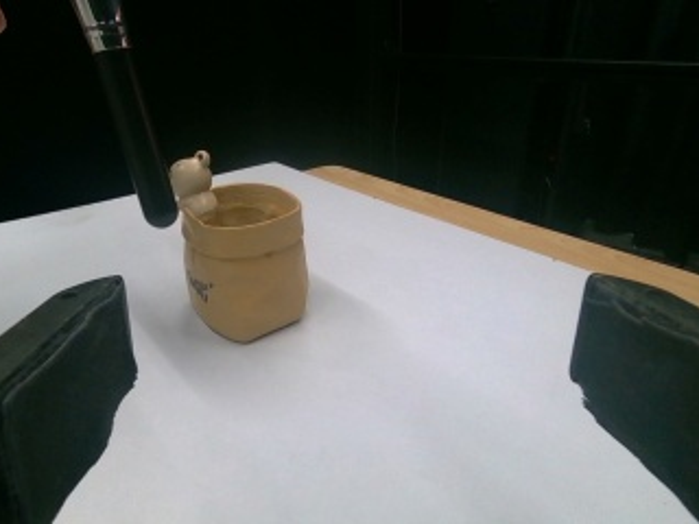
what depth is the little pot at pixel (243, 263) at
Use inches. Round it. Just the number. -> 10
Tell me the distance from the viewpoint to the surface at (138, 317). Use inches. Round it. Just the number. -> 12
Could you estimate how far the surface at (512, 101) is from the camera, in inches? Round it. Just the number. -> 57
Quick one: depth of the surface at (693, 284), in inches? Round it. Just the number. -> 15
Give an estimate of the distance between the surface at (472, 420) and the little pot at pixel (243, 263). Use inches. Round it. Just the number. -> 6
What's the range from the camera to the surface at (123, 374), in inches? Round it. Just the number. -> 3
